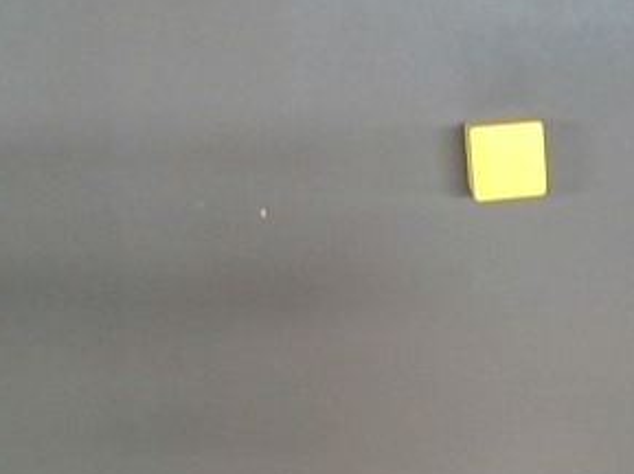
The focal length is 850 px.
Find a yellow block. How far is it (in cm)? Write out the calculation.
Pixel: (507, 167)
Endpoints: (504, 120), (508, 197)
Apparent span = sqrt((508 - 504)**2 + (197 - 120)**2) = 77 px
Real span ~ 5.2 cm
Distance from the camera = focal length * real span / apparent span = 850 * 5.2 / 77 = 57.4 cm
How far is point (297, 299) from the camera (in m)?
0.63
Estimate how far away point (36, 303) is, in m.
0.63
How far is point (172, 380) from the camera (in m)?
0.64
